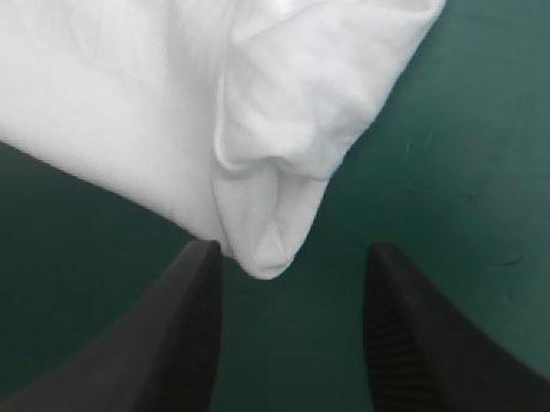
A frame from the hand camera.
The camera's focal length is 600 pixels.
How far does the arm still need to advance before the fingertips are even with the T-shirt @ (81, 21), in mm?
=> 95 millimetres
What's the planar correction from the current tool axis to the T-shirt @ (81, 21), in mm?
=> 69 millimetres left, then 35 millimetres up
